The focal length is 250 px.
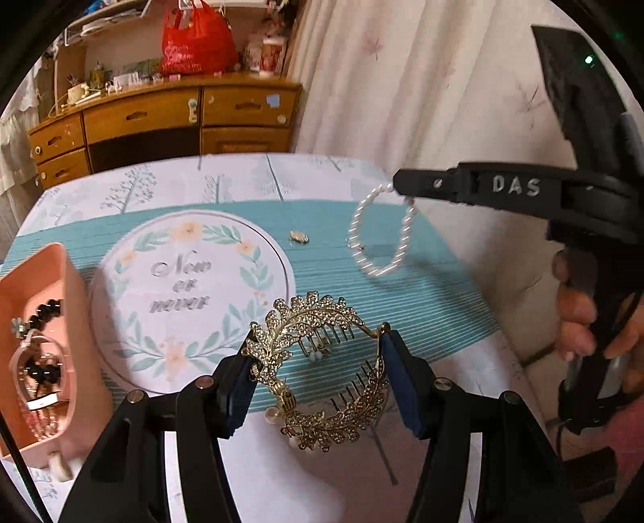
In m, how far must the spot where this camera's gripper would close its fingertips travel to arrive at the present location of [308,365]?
0.06

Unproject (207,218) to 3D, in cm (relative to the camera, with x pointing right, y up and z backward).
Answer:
(-12.5, 6.0, -25.0)

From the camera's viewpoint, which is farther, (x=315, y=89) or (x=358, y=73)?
(x=315, y=89)

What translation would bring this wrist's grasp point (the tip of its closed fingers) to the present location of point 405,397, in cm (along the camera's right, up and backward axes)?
(3.0, -0.9, 5.5)

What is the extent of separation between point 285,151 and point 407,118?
2.016ft

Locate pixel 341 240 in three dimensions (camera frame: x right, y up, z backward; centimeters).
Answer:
(2.3, 3.5, -27.4)

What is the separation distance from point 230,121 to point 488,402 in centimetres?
95.5

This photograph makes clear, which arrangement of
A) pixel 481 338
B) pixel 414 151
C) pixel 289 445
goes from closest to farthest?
pixel 289 445
pixel 481 338
pixel 414 151

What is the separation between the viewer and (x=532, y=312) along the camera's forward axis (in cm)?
21.4

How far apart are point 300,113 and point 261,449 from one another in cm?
92.8

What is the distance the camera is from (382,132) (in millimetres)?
469

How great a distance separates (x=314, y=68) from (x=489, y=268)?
0.78 m

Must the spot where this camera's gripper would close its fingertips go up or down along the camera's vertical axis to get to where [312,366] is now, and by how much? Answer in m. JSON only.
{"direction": "down", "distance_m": 0.035}

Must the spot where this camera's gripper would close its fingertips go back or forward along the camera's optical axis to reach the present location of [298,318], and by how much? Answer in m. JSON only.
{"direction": "back", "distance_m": 0.018}

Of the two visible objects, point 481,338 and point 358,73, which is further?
point 358,73

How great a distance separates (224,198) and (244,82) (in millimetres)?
658

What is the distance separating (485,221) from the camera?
0.27 m

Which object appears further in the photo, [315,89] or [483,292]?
[315,89]

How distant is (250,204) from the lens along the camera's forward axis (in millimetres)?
280

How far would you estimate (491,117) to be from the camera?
20.7 centimetres

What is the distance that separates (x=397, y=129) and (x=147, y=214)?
17.66 inches

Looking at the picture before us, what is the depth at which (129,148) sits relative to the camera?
62.8 centimetres

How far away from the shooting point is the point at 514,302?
246 mm

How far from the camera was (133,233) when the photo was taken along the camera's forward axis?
212 mm

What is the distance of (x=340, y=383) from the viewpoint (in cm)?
17.2

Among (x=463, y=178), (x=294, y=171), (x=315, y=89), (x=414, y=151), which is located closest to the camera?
(x=463, y=178)

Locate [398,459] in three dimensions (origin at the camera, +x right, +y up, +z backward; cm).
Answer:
(5.7, -13.8, -13.8)
